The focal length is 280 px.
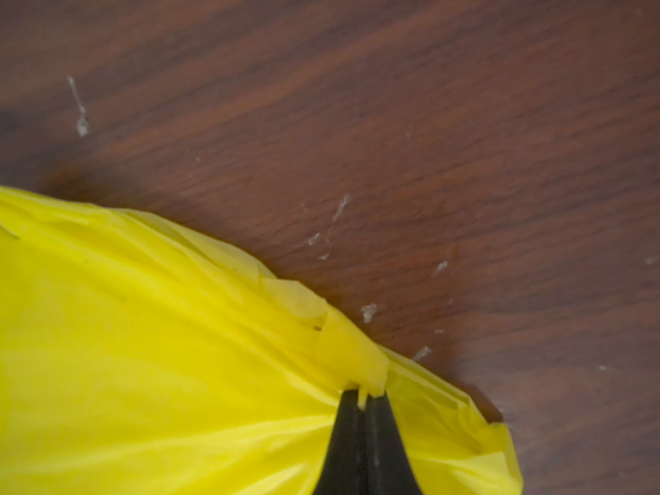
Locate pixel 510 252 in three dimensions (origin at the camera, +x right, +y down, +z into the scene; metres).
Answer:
(0.057, 0.001, 0.085)

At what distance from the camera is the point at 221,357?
101mm

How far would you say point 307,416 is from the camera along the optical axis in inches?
3.73

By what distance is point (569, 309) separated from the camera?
0.08 metres

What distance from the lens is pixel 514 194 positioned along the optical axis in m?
0.08

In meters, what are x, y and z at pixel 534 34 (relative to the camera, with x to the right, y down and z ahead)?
(0.059, -0.058, 0.077)

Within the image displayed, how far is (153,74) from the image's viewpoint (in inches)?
4.00

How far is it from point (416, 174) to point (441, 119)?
0.02m

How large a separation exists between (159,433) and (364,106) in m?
0.13

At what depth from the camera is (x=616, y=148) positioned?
7.6 centimetres

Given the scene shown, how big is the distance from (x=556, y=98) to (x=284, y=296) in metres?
0.10

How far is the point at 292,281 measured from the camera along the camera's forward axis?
0.10m

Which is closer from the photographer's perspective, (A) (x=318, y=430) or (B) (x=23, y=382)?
(A) (x=318, y=430)

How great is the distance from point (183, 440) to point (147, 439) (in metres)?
0.01

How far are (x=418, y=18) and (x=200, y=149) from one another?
3.21 inches

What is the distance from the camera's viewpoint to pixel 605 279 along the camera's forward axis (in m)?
0.08

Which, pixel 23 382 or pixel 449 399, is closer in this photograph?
pixel 449 399

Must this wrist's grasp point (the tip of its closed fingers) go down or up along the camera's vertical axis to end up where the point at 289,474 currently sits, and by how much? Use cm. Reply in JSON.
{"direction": "down", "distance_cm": 2.2}

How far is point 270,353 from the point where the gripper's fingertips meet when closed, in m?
0.04

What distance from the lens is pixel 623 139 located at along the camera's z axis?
75mm

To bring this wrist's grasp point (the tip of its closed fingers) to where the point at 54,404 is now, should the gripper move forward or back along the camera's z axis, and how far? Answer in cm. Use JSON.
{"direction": "forward", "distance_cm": 2.3}

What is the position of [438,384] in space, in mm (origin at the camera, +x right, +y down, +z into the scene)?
(37, 43, 92)

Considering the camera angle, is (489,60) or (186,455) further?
(186,455)

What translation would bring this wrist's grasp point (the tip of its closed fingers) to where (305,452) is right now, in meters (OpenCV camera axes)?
(-0.019, 0.014, 0.002)

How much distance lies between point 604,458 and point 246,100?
163 millimetres
